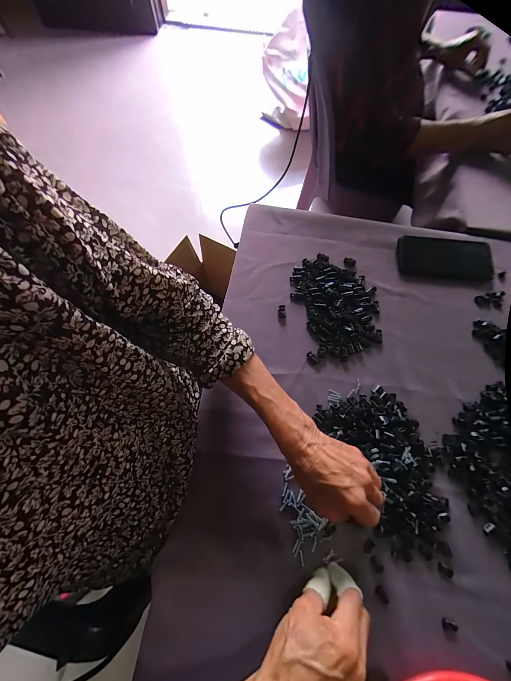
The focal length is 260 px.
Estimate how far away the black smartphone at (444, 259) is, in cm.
46.6
